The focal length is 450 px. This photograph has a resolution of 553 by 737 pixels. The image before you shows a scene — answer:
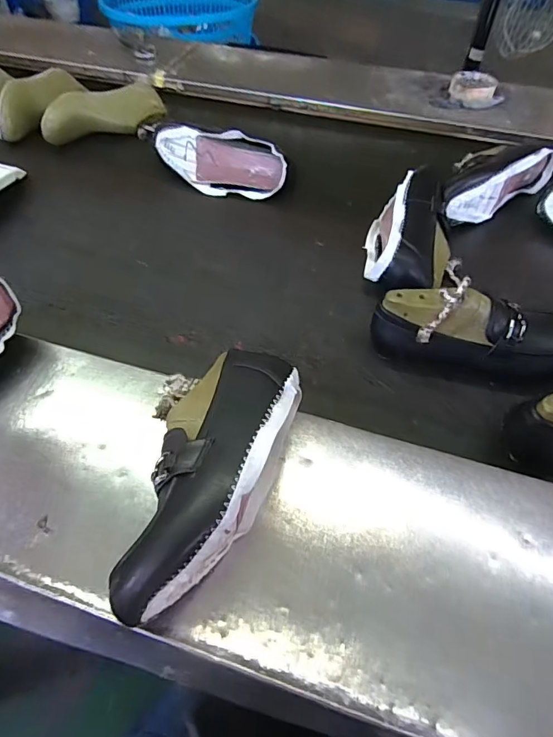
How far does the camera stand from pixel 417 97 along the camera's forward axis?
85.0cm

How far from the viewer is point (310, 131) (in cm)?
86.5

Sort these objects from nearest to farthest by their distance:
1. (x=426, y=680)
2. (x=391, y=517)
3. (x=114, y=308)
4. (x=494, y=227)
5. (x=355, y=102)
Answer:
(x=426, y=680), (x=391, y=517), (x=114, y=308), (x=494, y=227), (x=355, y=102)

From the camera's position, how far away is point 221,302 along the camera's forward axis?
0.597 metres

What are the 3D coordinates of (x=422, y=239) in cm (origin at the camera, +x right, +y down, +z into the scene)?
(19.2, -17.0, 59.0)

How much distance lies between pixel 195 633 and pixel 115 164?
74.2cm

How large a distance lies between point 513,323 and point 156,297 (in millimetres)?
436

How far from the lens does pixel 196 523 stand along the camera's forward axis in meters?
0.312

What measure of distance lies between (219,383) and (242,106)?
0.721 metres

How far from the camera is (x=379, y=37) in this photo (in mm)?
2280

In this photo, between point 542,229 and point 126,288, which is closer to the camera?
point 126,288

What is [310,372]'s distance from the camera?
0.528 meters

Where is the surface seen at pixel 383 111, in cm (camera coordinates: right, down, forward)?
(19.7, -47.5, 82.5)

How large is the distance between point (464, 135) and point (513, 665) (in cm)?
82.3

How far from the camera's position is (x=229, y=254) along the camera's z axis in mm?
650

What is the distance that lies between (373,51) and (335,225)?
6.646 ft

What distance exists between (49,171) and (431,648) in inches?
33.53

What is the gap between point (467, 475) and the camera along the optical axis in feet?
1.362

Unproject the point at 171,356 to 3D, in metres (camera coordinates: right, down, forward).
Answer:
(-0.126, -0.014, 0.538)

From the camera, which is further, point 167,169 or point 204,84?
point 204,84

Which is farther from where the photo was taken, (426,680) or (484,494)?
(484,494)

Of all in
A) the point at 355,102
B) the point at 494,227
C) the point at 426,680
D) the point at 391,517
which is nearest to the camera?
the point at 426,680

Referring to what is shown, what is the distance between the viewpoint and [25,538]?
1.277 ft
